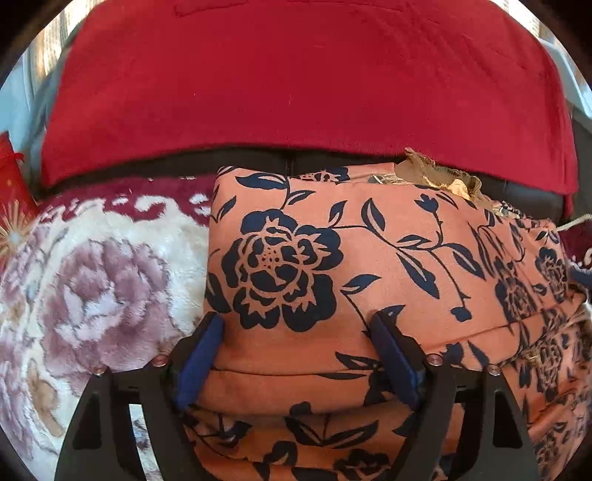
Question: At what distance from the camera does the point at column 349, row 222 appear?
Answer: About 6 in

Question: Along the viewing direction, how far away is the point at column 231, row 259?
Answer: About 5 in

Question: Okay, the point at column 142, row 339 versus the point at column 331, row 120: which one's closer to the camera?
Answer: The point at column 142, row 339

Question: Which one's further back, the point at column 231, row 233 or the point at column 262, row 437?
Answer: The point at column 231, row 233

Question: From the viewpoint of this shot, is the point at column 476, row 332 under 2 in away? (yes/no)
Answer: No

